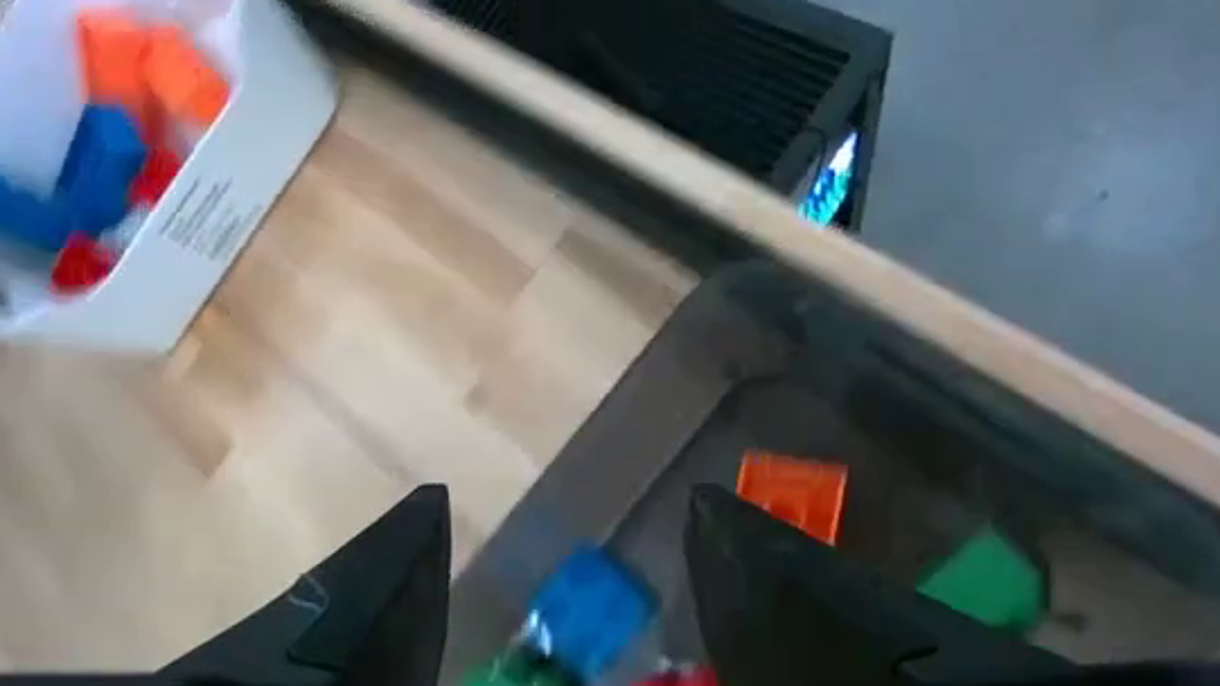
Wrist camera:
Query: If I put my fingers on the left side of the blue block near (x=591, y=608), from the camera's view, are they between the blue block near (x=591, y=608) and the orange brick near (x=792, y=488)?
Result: no
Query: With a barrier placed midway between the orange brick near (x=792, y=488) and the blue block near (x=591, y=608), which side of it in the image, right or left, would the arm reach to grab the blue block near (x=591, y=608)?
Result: left
